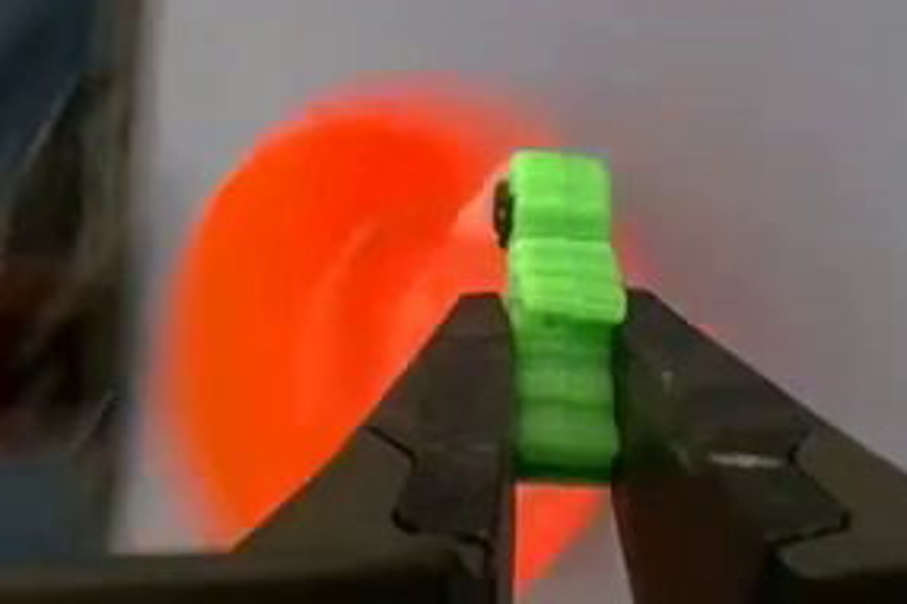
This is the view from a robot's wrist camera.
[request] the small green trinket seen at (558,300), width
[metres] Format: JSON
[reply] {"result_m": 0.011}
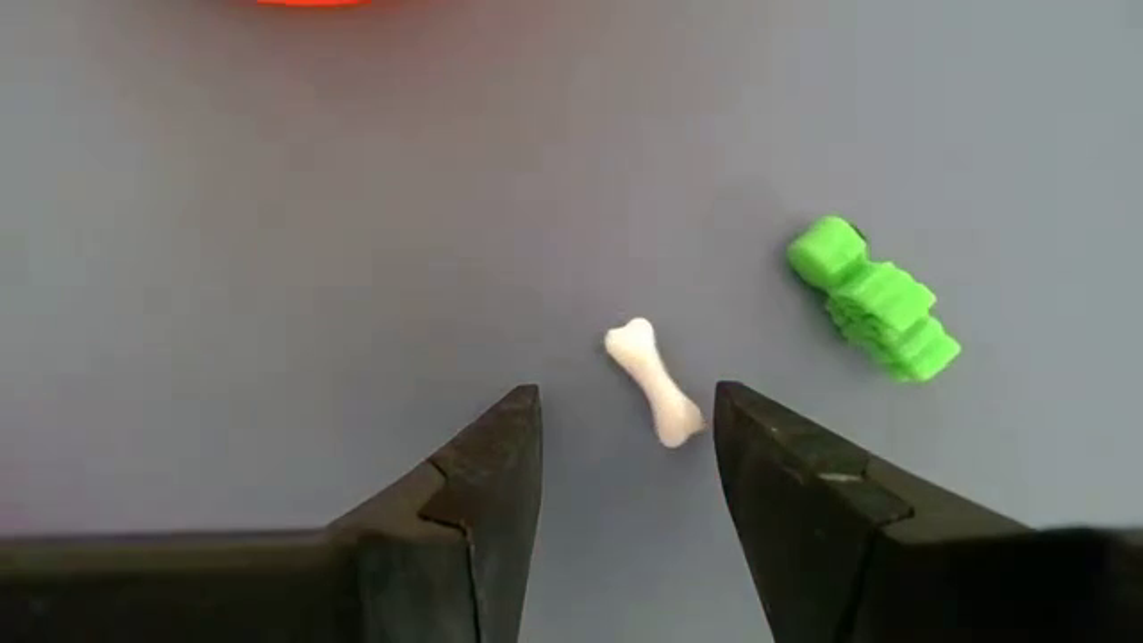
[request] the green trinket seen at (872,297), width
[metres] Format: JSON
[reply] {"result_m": 0.017}
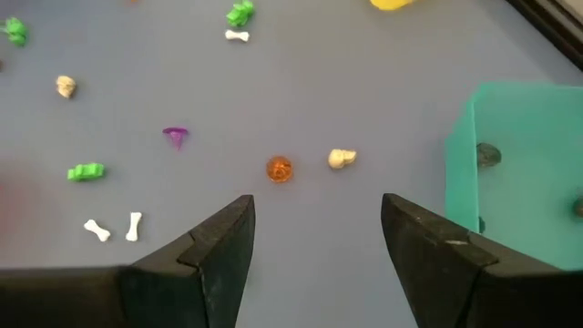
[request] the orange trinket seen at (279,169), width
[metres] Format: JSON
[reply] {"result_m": 0.023}
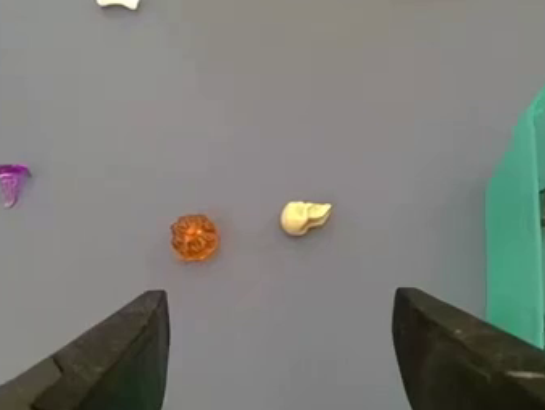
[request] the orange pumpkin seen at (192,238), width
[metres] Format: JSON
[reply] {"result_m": 0.024}
